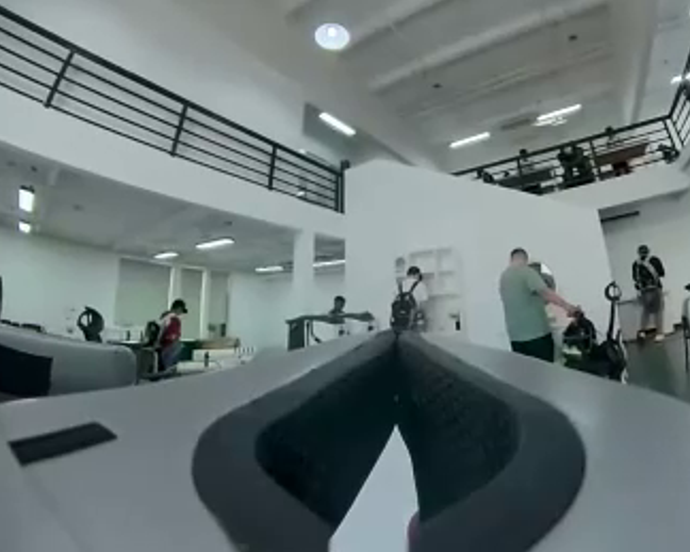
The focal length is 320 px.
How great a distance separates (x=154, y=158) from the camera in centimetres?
310.4

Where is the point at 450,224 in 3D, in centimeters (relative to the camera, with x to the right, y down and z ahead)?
(138.1, -63.8, 406.4)

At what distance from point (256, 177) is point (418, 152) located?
4.538 meters

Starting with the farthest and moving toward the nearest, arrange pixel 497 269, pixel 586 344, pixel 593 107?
pixel 593 107, pixel 497 269, pixel 586 344

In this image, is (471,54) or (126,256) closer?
(471,54)

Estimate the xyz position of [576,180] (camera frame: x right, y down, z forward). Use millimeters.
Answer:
(3772, -1391, 4265)

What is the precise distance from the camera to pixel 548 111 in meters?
6.046

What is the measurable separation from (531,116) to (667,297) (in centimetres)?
515.2

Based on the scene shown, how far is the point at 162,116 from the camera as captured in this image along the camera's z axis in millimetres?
3307

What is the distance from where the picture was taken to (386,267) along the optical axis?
4656 mm

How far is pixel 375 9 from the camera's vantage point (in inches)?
159.98

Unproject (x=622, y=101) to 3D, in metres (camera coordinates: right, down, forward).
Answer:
(5.872, -3.370, 4.532)

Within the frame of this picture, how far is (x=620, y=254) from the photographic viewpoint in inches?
166.47

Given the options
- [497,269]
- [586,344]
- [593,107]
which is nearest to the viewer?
[586,344]

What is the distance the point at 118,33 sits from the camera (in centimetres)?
273.5

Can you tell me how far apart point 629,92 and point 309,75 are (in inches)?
247.38

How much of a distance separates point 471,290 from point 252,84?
421.0 cm

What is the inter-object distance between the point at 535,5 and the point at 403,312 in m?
5.402

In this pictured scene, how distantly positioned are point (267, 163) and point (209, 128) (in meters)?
0.968

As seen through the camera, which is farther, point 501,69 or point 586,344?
point 501,69

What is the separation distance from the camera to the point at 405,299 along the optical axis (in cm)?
400.9

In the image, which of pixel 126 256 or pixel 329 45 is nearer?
pixel 329 45

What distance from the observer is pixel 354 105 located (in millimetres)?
5704
